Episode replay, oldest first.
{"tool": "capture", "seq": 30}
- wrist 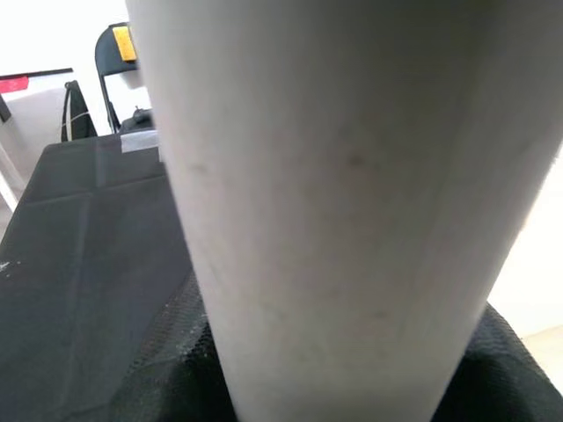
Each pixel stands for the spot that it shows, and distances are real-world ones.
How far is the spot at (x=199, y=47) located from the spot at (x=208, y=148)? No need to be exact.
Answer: 1 cm
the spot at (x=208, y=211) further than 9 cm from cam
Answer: no
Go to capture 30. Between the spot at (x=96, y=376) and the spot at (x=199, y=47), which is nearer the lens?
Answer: the spot at (x=199, y=47)
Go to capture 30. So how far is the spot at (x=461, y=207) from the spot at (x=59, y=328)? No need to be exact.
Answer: 37 cm
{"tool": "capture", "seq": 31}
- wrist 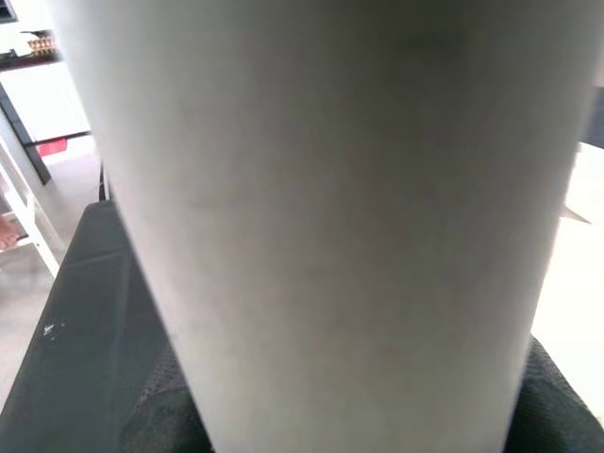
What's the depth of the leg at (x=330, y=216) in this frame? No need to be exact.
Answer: 4 cm
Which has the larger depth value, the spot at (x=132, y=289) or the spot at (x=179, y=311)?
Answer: the spot at (x=132, y=289)
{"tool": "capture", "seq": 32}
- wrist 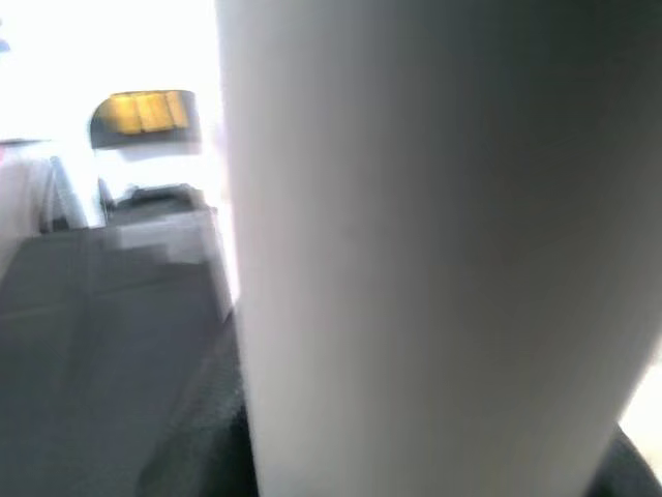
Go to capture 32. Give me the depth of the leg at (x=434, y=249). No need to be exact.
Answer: 4 cm
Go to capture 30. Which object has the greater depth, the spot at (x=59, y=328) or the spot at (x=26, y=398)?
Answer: the spot at (x=59, y=328)
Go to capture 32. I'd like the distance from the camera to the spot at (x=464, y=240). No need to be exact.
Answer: 4 cm
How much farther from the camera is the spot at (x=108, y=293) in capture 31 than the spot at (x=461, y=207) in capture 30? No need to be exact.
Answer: 27 cm
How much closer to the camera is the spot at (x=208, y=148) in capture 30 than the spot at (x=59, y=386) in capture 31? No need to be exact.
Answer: 20 cm
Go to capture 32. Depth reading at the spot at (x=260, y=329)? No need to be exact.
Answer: 6 cm
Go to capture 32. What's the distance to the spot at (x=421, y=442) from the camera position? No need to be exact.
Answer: 5 cm
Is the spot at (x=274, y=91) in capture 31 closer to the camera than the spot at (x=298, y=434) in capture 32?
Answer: yes
